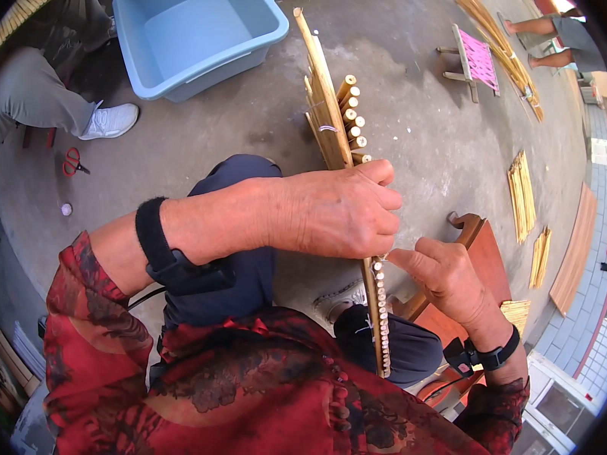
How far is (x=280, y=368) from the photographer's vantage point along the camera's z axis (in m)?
0.199

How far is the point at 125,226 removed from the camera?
0.139m

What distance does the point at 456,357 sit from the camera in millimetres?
223

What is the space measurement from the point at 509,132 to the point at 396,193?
1351mm

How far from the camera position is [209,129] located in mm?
584

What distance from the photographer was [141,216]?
0.475 feet

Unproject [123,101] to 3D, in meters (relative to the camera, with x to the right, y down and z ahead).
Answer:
(-0.552, -0.392, 0.481)

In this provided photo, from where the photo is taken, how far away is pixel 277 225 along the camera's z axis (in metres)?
0.172

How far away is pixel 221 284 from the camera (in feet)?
0.677

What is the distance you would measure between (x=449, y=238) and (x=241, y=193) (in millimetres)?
915

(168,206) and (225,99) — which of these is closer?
(168,206)

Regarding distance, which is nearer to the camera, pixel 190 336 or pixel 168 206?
pixel 168 206

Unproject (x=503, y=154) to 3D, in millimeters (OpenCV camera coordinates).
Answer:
(1054, -375, 839)

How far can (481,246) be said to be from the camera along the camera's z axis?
620 mm

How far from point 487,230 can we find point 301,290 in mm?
684

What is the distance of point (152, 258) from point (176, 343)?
20.7cm

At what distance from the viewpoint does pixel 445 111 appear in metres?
0.722

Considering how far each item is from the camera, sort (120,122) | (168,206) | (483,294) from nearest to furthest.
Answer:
(168,206)
(483,294)
(120,122)

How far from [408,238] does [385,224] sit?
26.44 inches

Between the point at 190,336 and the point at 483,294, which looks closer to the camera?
the point at 483,294

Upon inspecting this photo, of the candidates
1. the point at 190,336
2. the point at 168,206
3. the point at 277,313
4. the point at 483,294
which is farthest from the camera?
the point at 277,313

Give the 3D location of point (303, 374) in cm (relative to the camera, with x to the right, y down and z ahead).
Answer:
(0.2, 14.5, 19.7)

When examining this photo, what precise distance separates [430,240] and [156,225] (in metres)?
0.253
